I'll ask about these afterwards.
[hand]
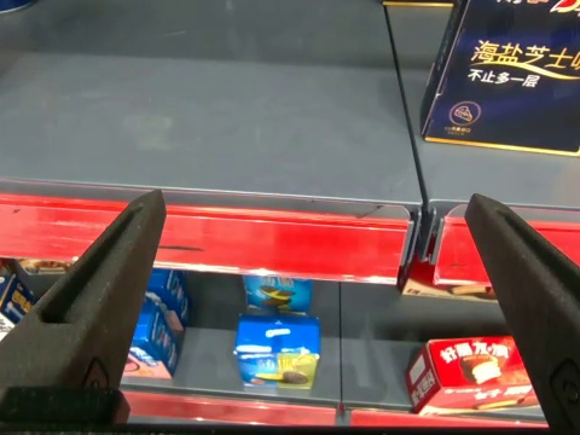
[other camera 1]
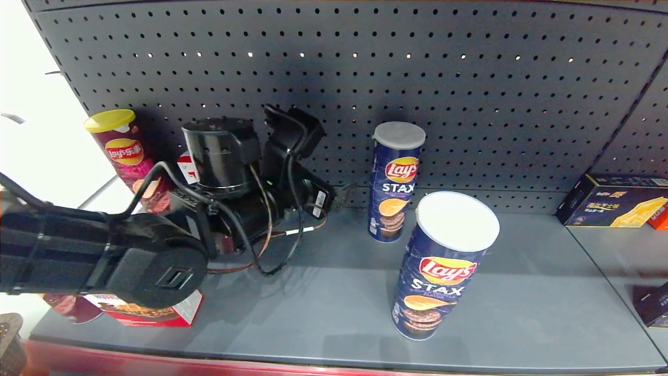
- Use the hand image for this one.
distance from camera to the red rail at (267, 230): 222 mm
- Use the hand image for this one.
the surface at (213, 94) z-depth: 286 mm
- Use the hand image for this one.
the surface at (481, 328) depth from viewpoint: 623 mm
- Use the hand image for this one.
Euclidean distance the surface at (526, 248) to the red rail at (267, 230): 143 mm
